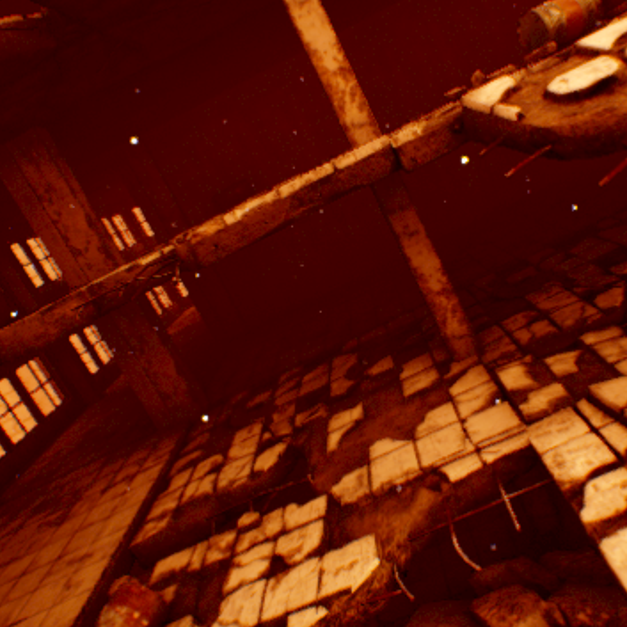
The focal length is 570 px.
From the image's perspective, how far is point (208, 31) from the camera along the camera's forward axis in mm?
8895

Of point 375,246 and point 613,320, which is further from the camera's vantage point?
point 375,246

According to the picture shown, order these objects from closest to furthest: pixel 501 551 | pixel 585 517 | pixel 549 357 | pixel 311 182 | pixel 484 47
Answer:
pixel 585 517 → pixel 311 182 → pixel 549 357 → pixel 501 551 → pixel 484 47

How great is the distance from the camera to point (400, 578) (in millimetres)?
5112

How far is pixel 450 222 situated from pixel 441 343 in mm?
7113

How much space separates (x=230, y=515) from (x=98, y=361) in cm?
1196

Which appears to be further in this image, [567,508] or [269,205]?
[567,508]

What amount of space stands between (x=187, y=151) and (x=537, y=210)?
8.69m

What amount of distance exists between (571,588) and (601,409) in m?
2.19

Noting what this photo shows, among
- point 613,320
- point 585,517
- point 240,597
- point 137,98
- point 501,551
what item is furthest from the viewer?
point 137,98

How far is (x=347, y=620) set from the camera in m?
4.87

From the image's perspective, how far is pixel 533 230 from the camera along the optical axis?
438 inches

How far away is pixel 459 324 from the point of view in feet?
24.2

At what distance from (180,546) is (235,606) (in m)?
2.45

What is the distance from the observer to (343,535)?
567cm

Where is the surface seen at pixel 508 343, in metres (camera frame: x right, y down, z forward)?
(2.60, 0.38, 7.34)

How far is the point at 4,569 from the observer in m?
8.77

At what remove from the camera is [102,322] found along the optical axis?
10552 millimetres

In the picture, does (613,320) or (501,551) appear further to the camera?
(501,551)

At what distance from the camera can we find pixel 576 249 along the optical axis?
910 cm

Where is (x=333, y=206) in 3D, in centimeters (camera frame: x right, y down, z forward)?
(56, -282, 1468)

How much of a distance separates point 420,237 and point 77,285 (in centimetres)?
641

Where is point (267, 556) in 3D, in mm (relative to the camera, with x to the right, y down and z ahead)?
(-425, 2380, 5827)
